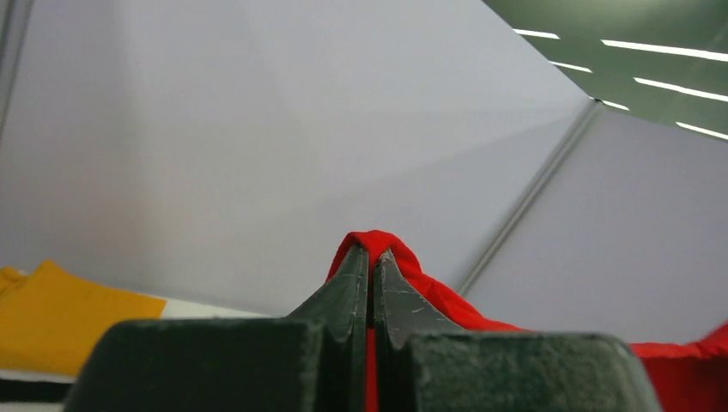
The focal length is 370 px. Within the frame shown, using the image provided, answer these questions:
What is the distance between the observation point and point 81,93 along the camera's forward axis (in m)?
0.648

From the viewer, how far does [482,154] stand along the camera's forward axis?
1.014 meters

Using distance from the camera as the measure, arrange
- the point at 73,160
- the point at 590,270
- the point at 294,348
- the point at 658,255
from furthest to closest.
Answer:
1. the point at 590,270
2. the point at 658,255
3. the point at 73,160
4. the point at 294,348

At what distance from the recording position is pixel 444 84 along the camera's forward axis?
0.872 m

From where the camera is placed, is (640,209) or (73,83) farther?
(640,209)

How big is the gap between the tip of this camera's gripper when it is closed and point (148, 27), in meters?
0.700

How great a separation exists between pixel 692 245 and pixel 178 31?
1120 mm

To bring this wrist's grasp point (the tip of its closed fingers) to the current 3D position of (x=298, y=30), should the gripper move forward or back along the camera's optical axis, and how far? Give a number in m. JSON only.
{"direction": "forward", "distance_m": 0.565}

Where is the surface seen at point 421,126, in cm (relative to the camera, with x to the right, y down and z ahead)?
(12.6, -19.4, 90.7)

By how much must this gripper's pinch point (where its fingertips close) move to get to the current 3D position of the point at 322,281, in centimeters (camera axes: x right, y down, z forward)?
(-13.4, 19.1, 89.0)

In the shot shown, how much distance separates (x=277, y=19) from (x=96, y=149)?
0.424 meters

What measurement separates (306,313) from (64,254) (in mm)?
935

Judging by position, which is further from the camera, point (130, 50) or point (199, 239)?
point (199, 239)

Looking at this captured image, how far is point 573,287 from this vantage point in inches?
38.05

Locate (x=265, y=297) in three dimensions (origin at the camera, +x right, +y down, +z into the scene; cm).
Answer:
(-28.2, 24.6, 99.8)

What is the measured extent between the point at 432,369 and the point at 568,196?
46.06 inches

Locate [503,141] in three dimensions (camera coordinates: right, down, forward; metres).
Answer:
(0.366, -0.178, 1.017)

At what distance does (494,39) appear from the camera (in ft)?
2.825

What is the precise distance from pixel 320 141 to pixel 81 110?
44.7 centimetres

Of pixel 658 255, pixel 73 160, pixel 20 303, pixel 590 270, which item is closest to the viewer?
pixel 20 303

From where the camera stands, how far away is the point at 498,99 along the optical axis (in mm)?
944

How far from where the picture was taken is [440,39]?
0.816 meters

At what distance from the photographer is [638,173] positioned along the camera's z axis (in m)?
0.928

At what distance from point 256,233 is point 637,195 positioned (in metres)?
0.946

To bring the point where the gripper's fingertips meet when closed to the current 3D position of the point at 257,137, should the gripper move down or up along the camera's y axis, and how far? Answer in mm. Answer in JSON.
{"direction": "up", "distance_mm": 165}

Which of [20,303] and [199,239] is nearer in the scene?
[20,303]

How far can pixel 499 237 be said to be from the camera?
1180mm
